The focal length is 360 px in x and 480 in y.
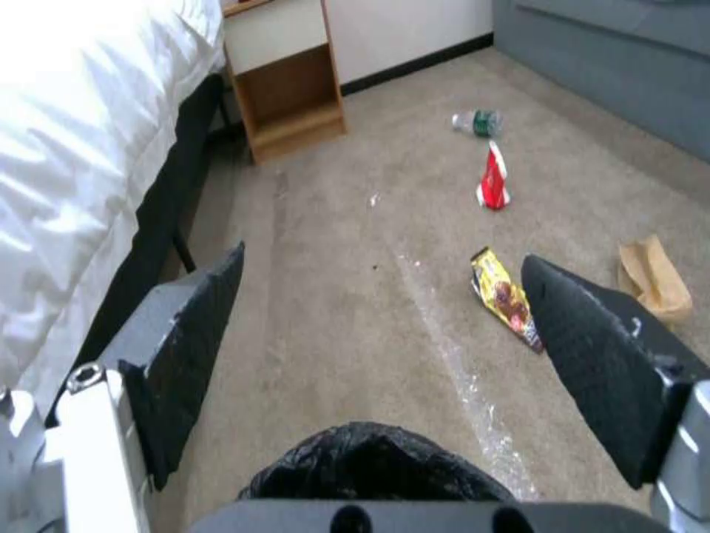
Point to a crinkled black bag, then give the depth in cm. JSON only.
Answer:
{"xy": [374, 463], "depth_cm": 30.6}

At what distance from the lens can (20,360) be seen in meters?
0.326

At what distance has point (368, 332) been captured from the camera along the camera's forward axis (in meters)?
0.789

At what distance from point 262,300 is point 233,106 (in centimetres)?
110.9

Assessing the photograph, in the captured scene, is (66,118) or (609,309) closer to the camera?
(609,309)

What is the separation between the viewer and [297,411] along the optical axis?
2.299ft

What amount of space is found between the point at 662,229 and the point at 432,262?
49.8 centimetres

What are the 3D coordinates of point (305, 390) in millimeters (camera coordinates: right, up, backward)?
(-97, -194, -730)

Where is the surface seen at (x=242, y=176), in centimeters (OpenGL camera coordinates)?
(-46.0, 27.0, -149.4)

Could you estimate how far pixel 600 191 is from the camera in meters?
0.906

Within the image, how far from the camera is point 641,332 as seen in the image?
88 mm

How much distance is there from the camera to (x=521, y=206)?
944 millimetres

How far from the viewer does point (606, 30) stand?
1.066m

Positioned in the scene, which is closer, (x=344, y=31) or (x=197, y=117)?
(x=197, y=117)

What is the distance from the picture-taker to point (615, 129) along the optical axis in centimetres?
107.3

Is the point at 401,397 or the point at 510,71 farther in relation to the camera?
the point at 510,71

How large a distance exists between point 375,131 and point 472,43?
77.7 cm

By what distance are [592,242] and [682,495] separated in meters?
0.870
